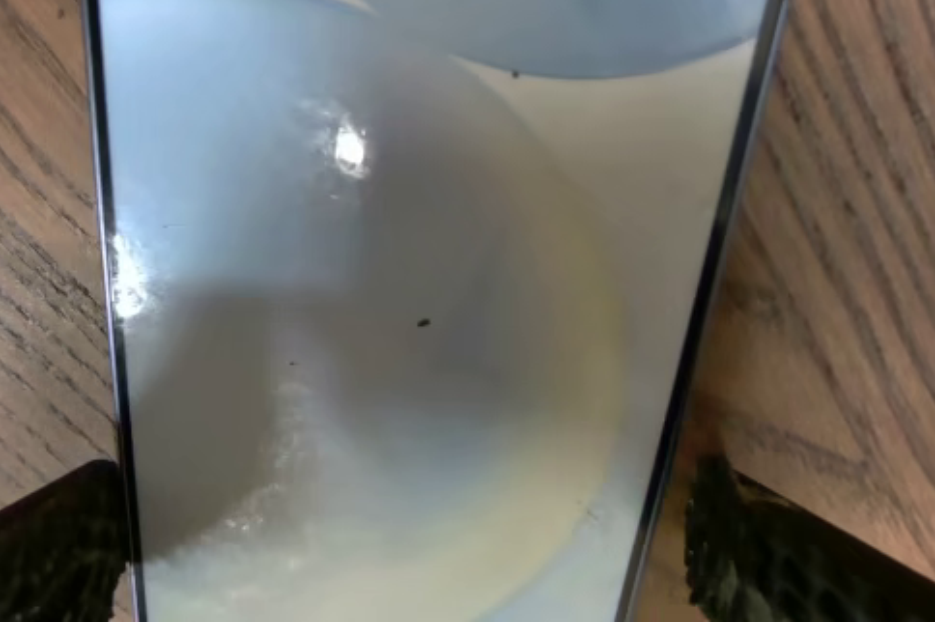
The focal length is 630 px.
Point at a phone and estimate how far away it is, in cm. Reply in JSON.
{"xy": [424, 113], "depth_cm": 7.9}
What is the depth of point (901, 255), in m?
0.09
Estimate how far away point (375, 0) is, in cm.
7.5
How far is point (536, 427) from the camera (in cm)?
9.1
